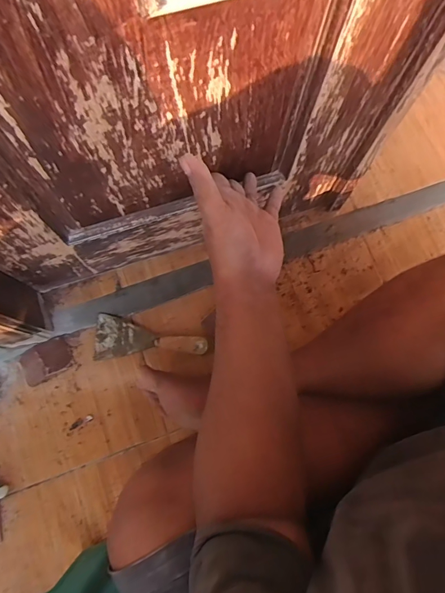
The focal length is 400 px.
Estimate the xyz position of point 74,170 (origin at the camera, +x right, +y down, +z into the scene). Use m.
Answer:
(-0.138, -0.117, 0.368)

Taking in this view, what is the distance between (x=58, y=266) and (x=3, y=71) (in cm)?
30.7

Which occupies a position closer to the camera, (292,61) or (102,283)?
(292,61)

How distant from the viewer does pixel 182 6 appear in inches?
9.67

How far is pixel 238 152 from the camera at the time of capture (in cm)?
43.0

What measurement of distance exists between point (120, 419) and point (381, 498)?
384mm

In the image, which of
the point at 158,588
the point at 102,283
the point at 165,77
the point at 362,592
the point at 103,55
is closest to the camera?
the point at 362,592

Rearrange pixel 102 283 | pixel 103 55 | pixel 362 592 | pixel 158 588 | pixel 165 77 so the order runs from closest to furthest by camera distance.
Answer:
pixel 362 592
pixel 103 55
pixel 165 77
pixel 158 588
pixel 102 283

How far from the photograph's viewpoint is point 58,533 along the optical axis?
0.55 metres

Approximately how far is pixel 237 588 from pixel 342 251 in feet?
1.67

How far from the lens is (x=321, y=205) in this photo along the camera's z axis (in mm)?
644

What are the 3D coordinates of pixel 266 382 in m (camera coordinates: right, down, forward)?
(0.039, 0.077, 0.353)

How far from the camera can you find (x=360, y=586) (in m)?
0.23

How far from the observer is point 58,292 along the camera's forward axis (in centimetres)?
61.7

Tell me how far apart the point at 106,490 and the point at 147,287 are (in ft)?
0.97

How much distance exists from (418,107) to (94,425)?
2.480 feet

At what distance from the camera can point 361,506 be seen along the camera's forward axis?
0.986ft

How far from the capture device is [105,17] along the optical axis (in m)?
0.24

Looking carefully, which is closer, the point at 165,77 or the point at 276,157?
the point at 165,77

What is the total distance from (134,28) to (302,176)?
30.9 cm

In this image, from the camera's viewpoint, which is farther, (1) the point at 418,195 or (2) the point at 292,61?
(1) the point at 418,195

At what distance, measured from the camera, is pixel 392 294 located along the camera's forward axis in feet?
1.63

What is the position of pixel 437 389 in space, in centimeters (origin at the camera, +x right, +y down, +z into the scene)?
(24.6, 10.7, 45.2)
